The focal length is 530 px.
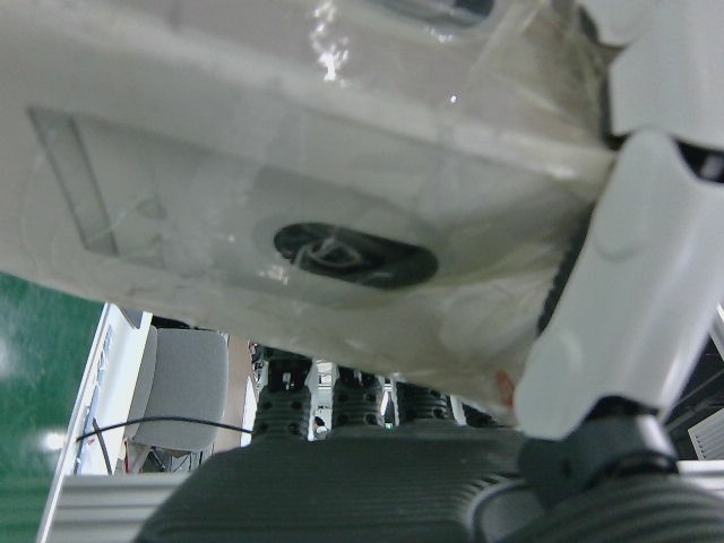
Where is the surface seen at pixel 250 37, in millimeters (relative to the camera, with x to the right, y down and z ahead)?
(-17, -36, 80)

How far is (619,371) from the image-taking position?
69 mm

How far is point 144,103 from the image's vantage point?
0.262 ft

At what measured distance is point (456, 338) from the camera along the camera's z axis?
0.364 feet

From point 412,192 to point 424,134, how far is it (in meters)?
0.01

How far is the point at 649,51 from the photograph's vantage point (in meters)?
0.07

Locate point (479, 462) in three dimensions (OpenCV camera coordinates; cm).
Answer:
(1.9, 3.1, 8.6)

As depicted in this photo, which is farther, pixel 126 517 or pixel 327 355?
pixel 126 517

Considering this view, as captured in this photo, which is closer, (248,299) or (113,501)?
(248,299)

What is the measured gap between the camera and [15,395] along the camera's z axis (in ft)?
1.06

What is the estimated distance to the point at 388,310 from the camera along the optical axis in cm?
11.3

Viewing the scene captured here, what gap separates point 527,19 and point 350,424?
0.378 feet

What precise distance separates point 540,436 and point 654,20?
0.06 m

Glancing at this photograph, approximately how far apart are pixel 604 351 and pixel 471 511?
30mm

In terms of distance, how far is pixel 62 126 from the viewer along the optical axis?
0.09m

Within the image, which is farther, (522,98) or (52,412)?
(52,412)

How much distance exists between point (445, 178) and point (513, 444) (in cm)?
4.8

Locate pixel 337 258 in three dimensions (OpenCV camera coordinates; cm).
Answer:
(-0.5, -0.3, 10.2)

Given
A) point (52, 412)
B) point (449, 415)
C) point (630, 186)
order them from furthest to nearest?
point (52, 412), point (449, 415), point (630, 186)

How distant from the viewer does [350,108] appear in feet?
0.25

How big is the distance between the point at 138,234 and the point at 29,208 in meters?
0.02

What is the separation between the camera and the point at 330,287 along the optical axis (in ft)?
0.36

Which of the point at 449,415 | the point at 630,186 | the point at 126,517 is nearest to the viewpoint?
the point at 630,186
